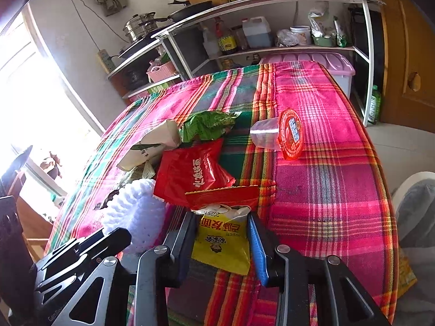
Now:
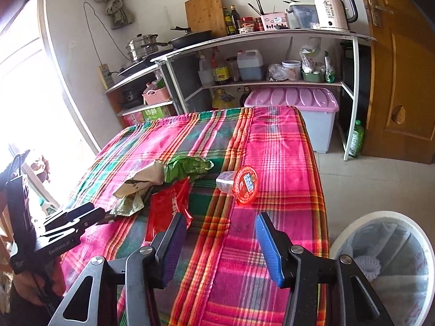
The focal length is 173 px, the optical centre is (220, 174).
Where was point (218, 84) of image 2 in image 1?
[226, 54]
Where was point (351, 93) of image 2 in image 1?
[366, 56]
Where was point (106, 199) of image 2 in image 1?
[113, 178]
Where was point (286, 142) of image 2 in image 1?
[321, 92]
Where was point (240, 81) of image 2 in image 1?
[249, 49]
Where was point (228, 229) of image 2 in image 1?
[275, 194]
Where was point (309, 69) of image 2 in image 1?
[320, 33]
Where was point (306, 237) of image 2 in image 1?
[372, 198]
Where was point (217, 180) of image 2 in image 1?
[251, 131]
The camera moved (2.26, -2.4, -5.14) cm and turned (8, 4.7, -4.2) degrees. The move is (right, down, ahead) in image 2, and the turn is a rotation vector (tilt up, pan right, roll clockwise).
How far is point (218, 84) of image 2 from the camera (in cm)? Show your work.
In image 1: (226, 54)
Lens distortion: too large to triangulate
Depth by eye ≈ 110.1 cm
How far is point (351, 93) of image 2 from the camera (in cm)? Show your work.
In image 1: (366, 56)
Lens distortion: too large to triangulate
Depth by eye ≈ 61.1 cm
